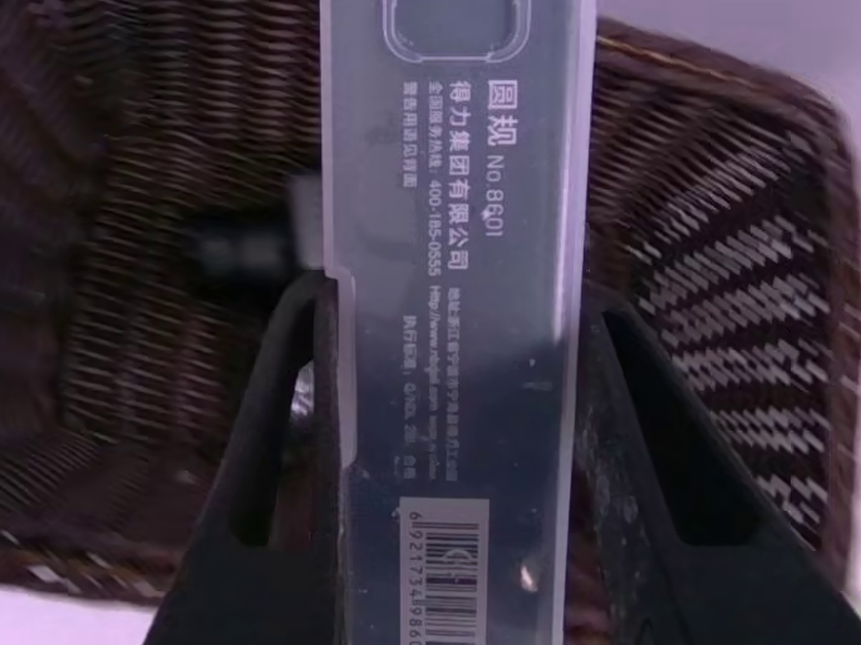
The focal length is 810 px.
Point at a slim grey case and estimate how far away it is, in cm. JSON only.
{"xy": [452, 282], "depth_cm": 13.6}
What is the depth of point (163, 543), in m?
0.21
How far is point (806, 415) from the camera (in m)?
0.26
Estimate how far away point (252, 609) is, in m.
0.09
